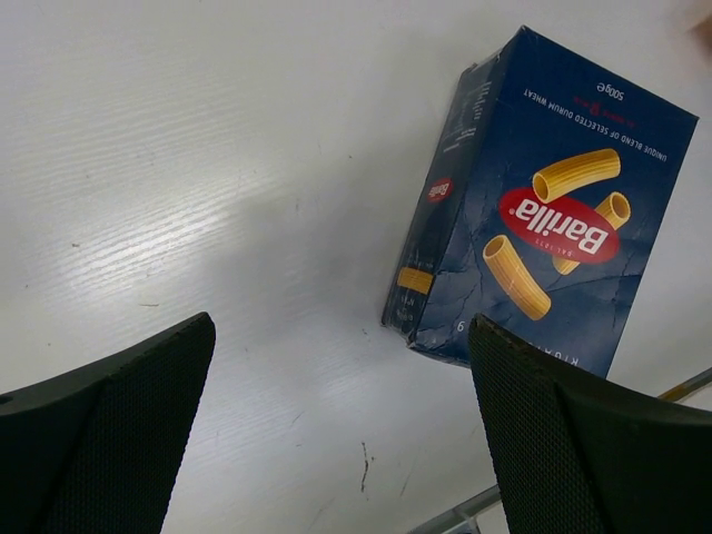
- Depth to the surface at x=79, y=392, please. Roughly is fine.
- 0.08 m
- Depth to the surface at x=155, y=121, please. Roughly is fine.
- 0.27 m
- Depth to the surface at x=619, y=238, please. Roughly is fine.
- 0.27 m
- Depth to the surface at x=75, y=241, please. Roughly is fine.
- 0.27 m
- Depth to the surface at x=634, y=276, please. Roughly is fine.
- 0.28 m
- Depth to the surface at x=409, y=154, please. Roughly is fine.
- 0.31 m
